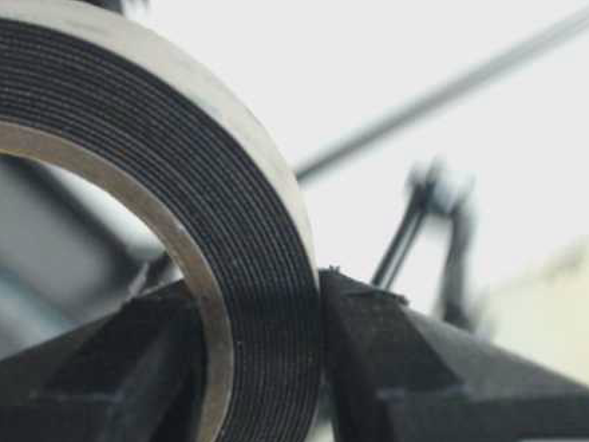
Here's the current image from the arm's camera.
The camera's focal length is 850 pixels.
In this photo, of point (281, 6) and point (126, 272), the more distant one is point (126, 272).
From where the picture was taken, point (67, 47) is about 0.121 m away.
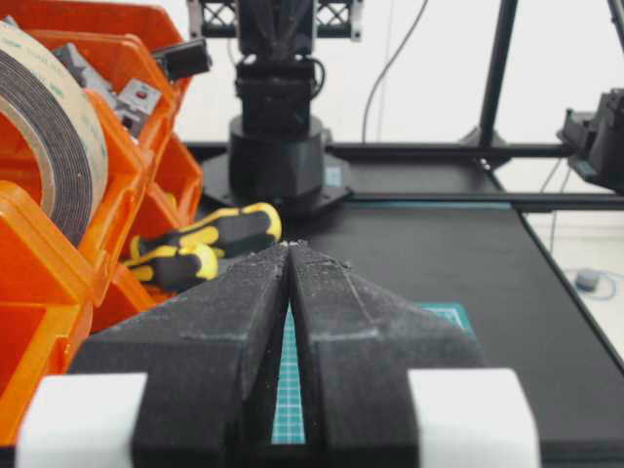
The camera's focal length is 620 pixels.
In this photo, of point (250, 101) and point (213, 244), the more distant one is point (250, 101).
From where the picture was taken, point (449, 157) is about 0.949 m away.
